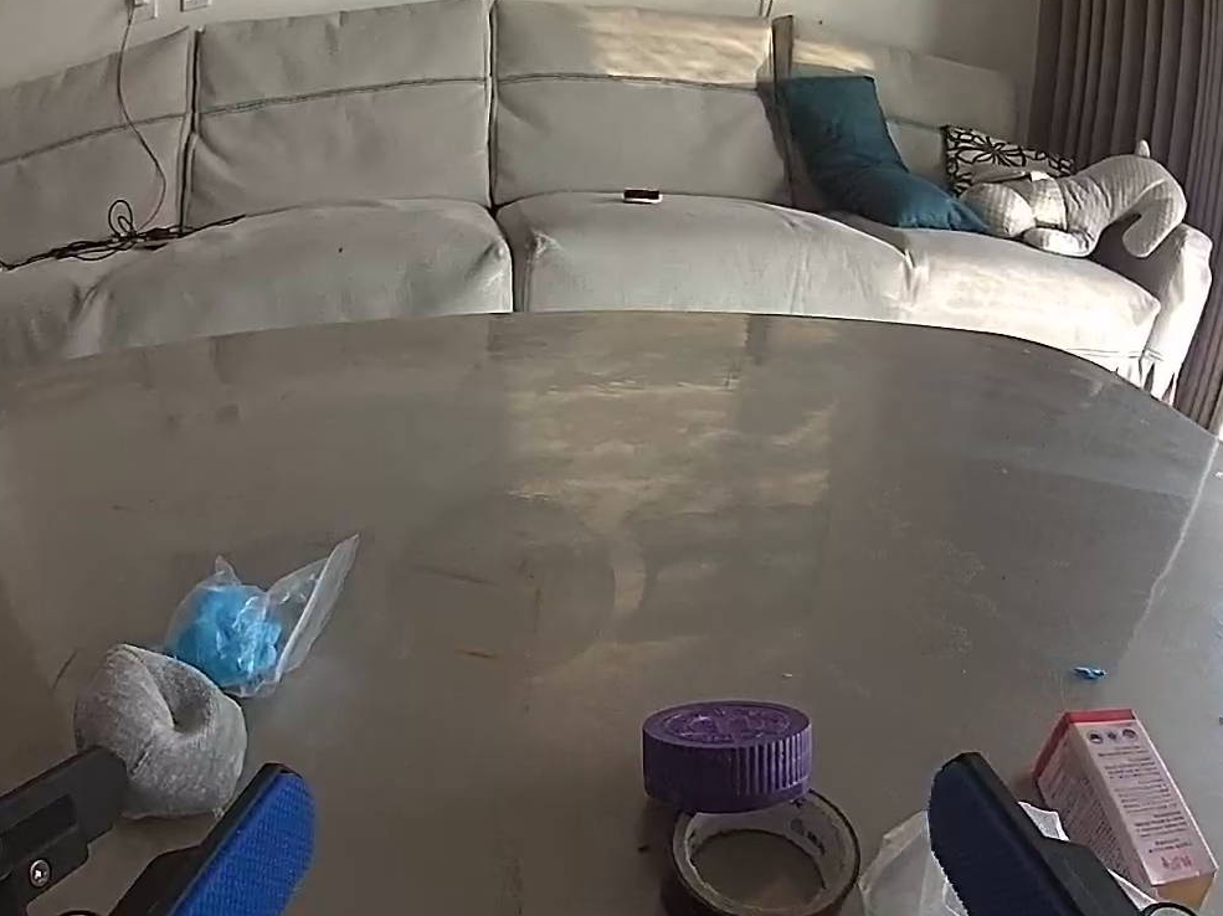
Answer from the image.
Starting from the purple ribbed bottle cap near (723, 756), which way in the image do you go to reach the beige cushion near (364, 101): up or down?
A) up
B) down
A) up
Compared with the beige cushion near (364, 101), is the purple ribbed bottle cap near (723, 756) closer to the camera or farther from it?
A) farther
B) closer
B) closer
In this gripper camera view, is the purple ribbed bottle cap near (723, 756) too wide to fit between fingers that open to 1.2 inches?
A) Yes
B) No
A) Yes
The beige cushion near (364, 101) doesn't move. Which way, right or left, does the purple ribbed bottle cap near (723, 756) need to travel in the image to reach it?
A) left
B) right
A) left
